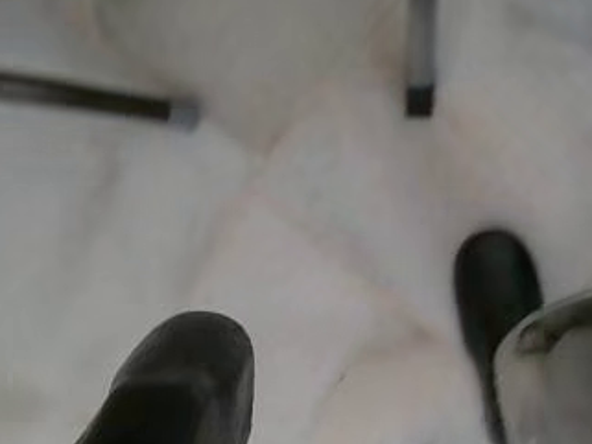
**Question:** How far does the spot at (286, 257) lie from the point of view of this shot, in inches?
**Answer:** Estimated at 25.1 inches.

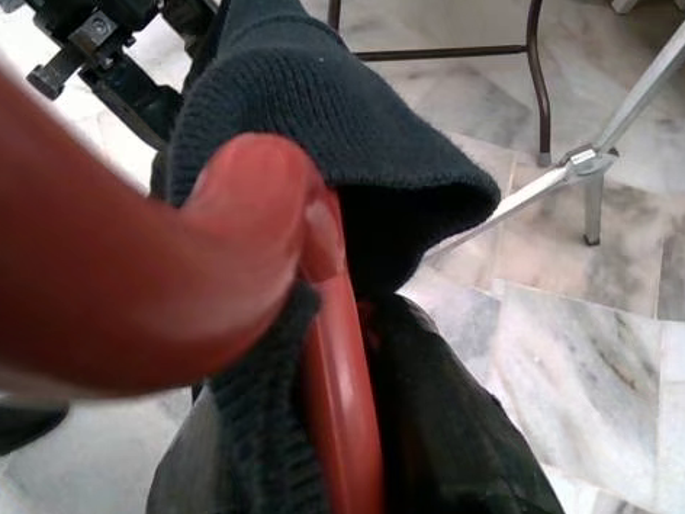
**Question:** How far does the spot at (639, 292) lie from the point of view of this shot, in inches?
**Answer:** Estimated at 44.2 inches.

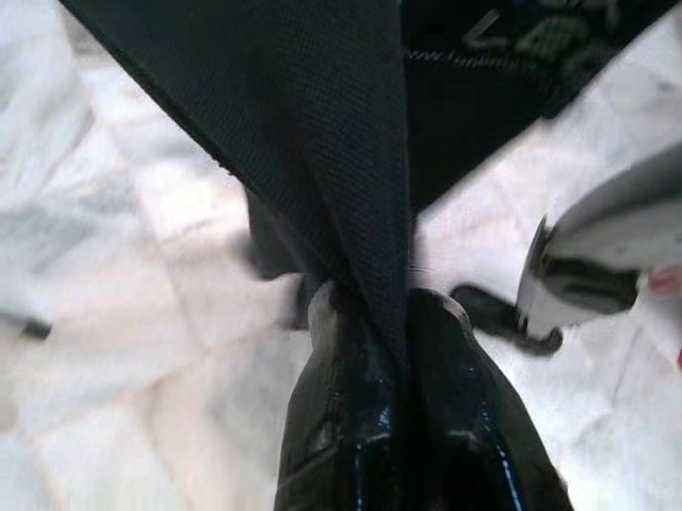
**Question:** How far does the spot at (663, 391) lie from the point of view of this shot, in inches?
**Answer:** Estimated at 30.0 inches.

